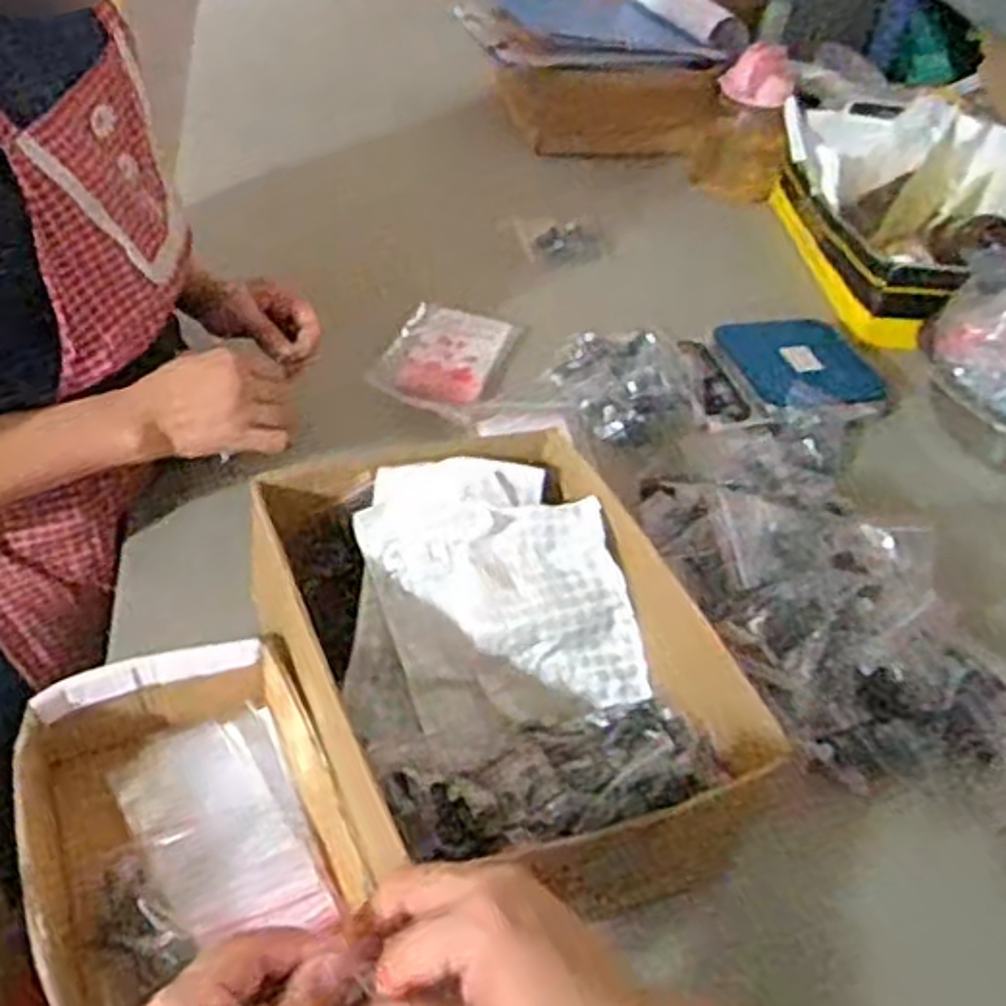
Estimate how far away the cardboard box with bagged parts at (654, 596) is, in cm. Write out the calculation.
Edge pixels: (291, 677), (750, 680)
Real span ≈ 31.6 cm
Apparent span = √((750 − 291)² + (680 − 677)²) = 459 px
Focal length ≈ 1080 px
Distance from the camera = focal length × real span / apparent span = 1080 × 31.6 / 459 = 74.4 cm
